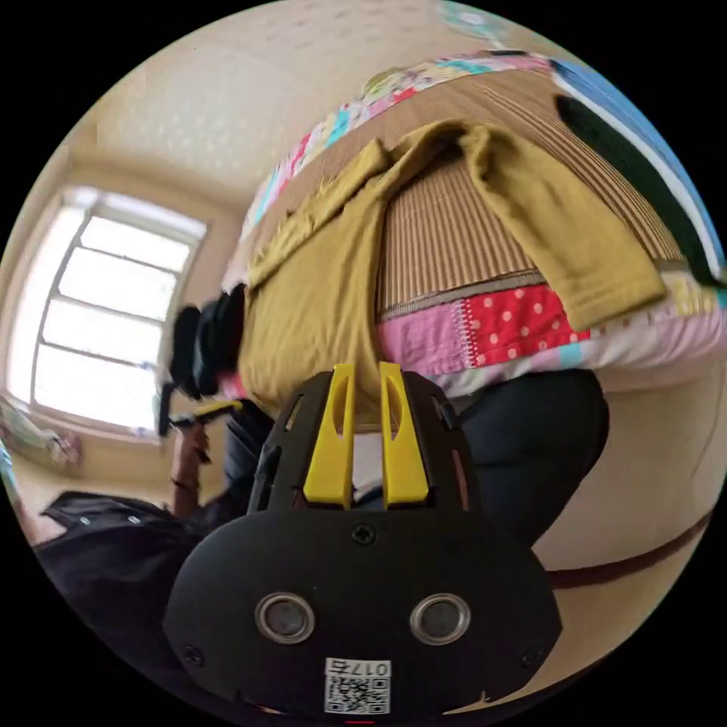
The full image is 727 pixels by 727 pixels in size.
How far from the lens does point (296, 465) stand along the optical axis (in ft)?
0.218

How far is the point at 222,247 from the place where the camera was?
1457mm

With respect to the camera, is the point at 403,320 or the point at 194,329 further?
the point at 194,329

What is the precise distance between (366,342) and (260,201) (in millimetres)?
1557

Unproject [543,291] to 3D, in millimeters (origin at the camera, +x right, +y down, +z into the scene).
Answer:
(154, -68, 138)

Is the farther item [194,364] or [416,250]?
[194,364]

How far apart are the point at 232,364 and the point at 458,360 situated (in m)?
0.679

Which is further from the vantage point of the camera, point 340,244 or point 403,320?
point 340,244

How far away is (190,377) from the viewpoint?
71.9 centimetres

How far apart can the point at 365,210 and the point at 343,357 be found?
0.804ft

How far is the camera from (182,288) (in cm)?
128.5

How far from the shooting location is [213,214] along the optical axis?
1.345 metres

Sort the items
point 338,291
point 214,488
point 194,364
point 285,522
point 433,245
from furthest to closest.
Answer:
point 214,488 → point 194,364 → point 338,291 → point 433,245 → point 285,522

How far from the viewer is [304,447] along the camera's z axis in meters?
0.073

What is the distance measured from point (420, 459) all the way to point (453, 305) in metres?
0.168

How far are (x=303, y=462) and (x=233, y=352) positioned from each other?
683 mm

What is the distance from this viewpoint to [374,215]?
27.5 centimetres

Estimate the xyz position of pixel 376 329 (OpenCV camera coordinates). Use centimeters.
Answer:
(1.4, -4.9, 25.1)

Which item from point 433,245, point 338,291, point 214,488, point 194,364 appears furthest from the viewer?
point 214,488

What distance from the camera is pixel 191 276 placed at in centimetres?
131.9

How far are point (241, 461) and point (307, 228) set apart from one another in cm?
61.8

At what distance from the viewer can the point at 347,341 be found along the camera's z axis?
273mm

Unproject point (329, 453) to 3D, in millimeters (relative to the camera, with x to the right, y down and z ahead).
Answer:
(-12, 29, 71)
